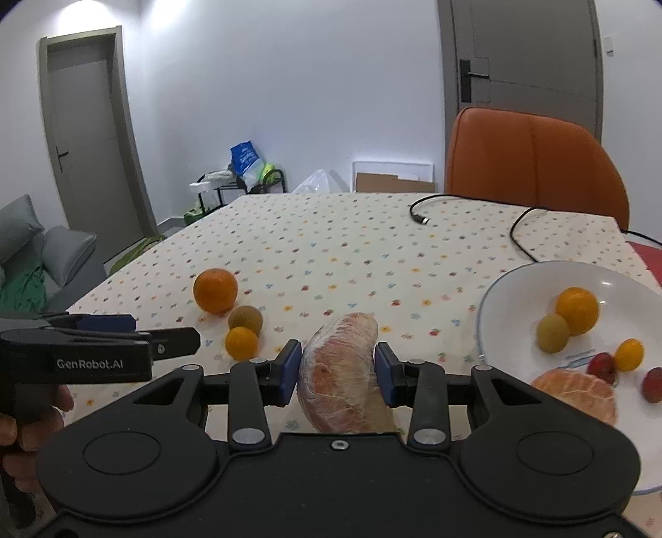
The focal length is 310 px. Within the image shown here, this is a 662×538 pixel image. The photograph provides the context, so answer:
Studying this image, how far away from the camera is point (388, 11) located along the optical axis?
1.170m

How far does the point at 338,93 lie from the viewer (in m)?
1.526

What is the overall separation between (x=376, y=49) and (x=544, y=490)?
1.786 m

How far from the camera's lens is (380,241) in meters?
0.352

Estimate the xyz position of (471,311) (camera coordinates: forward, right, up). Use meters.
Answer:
(0.236, 0.108, -0.031)

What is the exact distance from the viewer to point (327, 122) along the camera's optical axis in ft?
5.389

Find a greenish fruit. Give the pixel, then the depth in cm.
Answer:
[552, 331], 17.2 cm

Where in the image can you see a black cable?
[418, 219]

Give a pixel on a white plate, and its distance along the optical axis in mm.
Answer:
(497,297), 196 mm

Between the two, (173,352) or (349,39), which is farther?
(349,39)

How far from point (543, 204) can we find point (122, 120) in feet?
9.404

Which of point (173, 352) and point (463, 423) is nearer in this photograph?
point (463, 423)

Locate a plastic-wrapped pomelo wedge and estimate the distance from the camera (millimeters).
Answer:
(336, 373), 113 millimeters

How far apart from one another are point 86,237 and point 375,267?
1559 millimetres

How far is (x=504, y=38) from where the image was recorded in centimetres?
103.0

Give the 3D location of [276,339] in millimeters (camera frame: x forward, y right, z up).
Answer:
(234, -49, -50)

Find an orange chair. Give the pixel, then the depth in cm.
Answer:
(533, 166), 53.5 cm

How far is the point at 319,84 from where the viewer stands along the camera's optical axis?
153.2 cm

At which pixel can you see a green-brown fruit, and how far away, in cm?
(245,319), 22.4 cm

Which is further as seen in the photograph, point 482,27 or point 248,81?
point 248,81

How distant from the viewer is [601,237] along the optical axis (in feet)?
1.074

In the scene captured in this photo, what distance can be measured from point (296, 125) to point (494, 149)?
148.1 centimetres

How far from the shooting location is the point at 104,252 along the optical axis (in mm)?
2084
